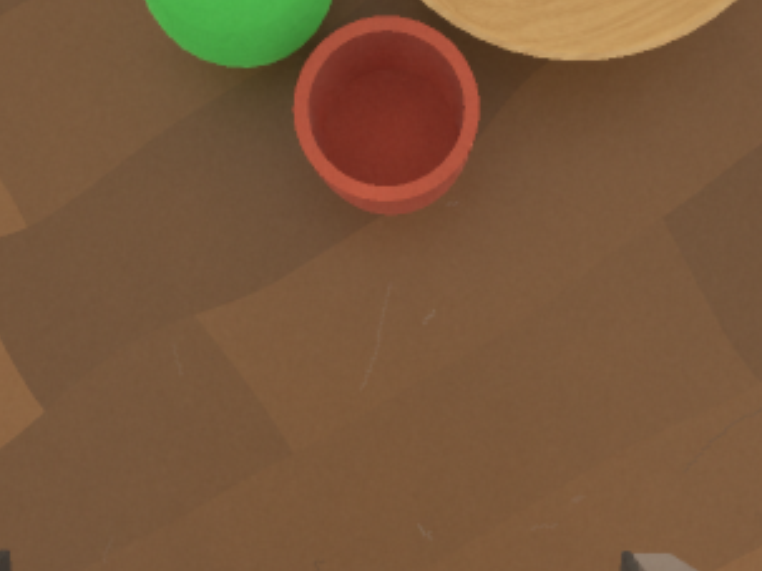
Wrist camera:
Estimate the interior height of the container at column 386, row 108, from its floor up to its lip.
2.6 cm

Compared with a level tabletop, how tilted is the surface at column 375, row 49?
89 deg

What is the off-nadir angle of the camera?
4 deg

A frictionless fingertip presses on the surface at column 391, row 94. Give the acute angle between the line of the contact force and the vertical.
0 deg

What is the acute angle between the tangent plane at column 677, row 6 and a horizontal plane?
51 deg

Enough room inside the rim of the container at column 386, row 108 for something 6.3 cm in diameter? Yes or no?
No

